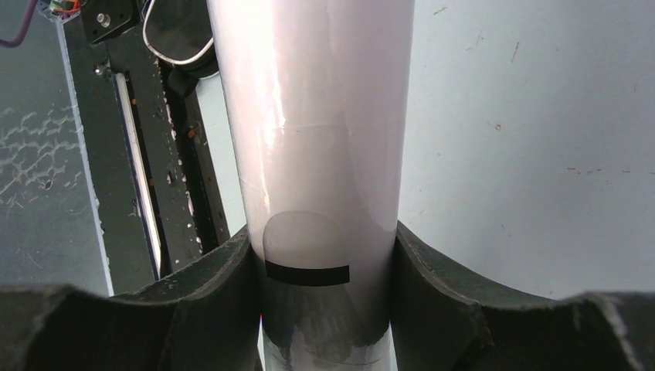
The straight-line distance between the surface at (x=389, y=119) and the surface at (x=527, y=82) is 21.3 cm.
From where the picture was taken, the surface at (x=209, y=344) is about 7.2 cm away.
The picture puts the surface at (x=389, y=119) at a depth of 8.9 cm.
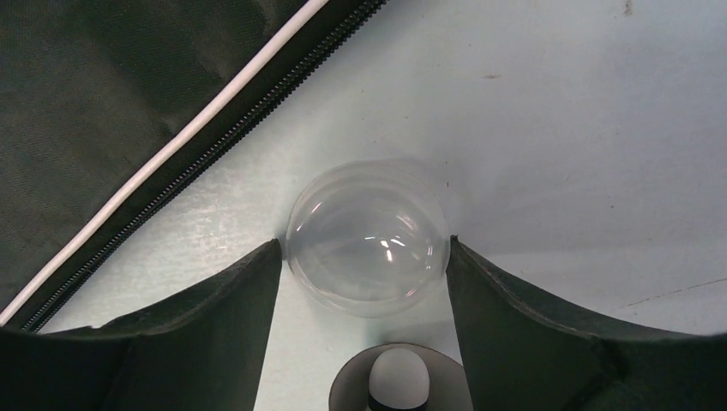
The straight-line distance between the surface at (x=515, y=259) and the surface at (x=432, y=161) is 5.7 cm.
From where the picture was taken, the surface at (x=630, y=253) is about 15.3 cm away.
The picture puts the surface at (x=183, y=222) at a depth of 14.7 cm.
